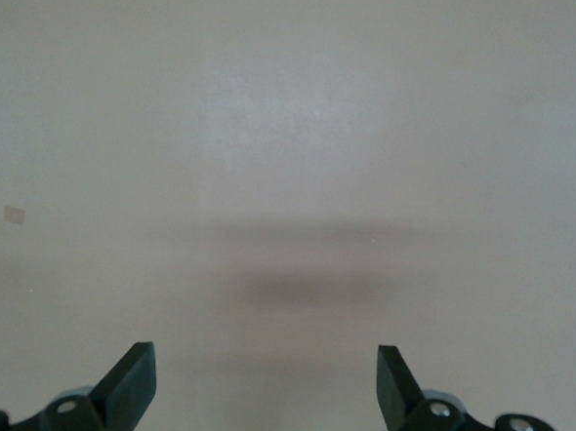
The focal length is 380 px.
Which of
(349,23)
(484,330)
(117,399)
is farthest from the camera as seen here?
(484,330)

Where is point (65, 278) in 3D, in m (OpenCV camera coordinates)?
(-0.332, 0.094, 0.566)

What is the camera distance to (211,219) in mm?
551

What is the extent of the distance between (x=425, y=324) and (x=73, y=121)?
59.3cm

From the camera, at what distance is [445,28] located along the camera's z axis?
51.2 cm

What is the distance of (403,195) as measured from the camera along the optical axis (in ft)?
1.783

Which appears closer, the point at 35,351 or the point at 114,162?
the point at 114,162

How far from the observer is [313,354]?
57.6 centimetres

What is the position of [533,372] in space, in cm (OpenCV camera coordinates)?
(38.1, 24.5, 57.4)

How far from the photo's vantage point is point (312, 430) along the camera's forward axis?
1.944 feet

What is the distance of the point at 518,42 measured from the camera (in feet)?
1.682

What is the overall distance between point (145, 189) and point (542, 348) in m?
0.645

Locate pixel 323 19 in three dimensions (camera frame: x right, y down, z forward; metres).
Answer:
(0.049, -0.269, 0.512)

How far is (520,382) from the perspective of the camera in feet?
1.890

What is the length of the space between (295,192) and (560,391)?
519 millimetres

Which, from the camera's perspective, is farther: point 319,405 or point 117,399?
point 319,405

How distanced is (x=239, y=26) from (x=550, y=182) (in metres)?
0.495

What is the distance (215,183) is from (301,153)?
13.0 cm

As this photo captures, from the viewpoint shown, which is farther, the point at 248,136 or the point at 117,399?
the point at 248,136

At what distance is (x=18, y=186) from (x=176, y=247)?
0.244 metres

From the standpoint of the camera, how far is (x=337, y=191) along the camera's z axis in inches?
21.42

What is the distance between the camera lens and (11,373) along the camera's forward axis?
58.6 cm

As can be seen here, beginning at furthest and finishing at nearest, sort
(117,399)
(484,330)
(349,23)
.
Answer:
(484,330)
(349,23)
(117,399)
